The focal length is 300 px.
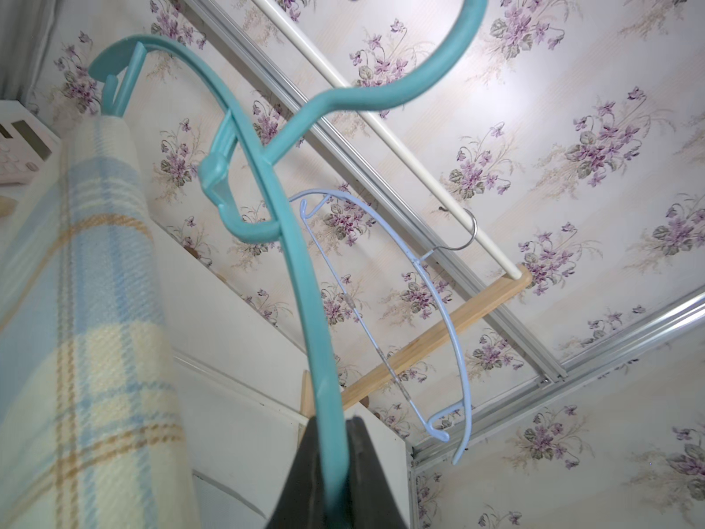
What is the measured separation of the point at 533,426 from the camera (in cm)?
67.8

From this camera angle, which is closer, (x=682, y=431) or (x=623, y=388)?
(x=682, y=431)

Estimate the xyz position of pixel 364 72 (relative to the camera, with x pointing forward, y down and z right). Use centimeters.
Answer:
(51.8, -31.1, 1.8)

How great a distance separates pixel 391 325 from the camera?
0.70 metres

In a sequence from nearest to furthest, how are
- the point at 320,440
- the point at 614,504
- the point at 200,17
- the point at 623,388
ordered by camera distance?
the point at 320,440 < the point at 200,17 < the point at 614,504 < the point at 623,388

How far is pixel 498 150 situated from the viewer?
1.798 ft

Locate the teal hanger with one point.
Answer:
[309,321]

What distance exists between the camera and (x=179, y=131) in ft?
1.88

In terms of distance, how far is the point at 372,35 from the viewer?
1.630 feet

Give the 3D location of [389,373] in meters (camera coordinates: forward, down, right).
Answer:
(0.478, 0.161, 0.058)

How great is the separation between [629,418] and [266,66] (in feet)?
2.84

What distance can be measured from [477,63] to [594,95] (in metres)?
0.19

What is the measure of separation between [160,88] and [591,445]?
3.389ft

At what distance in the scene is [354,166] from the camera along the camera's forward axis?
1.755 feet

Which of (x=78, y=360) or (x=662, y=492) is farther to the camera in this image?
(x=662, y=492)

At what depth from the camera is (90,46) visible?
0.53 metres

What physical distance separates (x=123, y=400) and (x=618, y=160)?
0.72 metres

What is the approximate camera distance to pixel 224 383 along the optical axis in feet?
1.64
